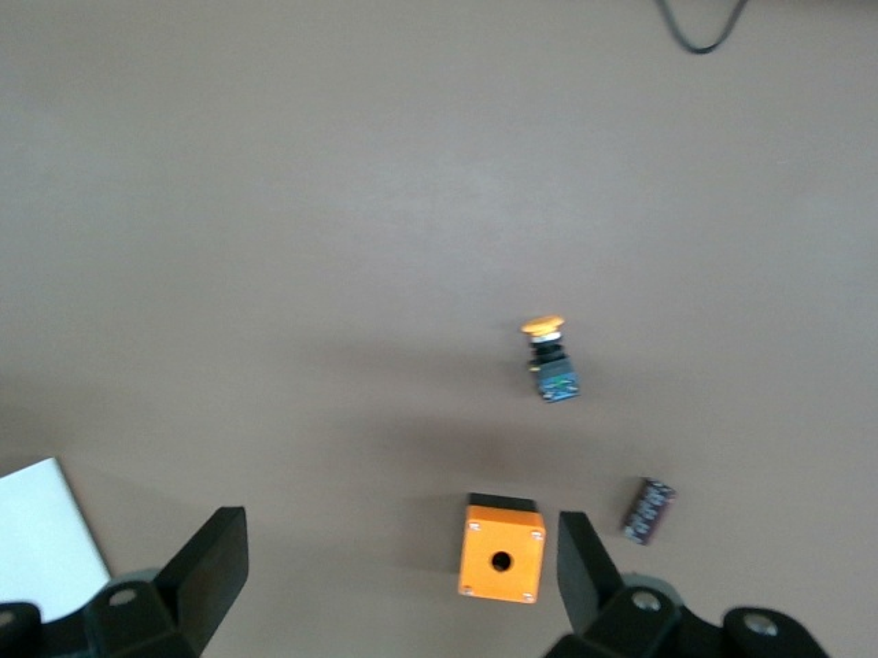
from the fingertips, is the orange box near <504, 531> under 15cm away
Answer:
no
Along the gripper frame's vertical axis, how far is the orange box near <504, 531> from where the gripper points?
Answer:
16.5cm down
